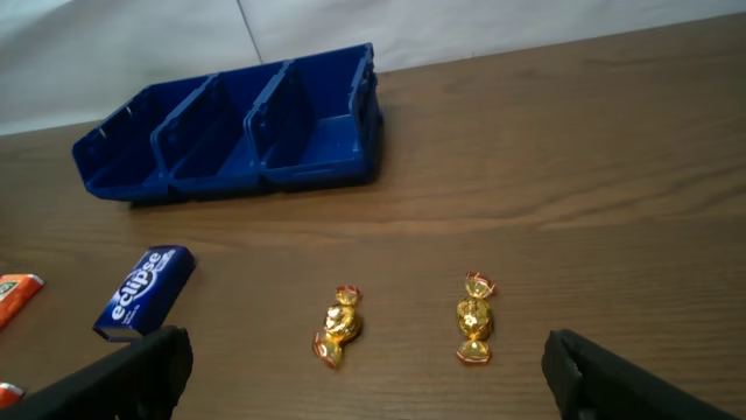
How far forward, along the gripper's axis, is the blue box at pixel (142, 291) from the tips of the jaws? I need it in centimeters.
15
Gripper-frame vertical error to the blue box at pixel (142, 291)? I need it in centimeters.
down 11
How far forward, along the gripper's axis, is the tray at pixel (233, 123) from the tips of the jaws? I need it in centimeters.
40
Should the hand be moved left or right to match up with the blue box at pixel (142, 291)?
left
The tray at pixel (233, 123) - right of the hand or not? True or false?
false
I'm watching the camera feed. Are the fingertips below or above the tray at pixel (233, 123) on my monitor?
below
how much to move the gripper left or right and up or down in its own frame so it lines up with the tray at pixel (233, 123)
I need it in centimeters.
left 18, down 5
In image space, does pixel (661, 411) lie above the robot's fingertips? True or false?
false
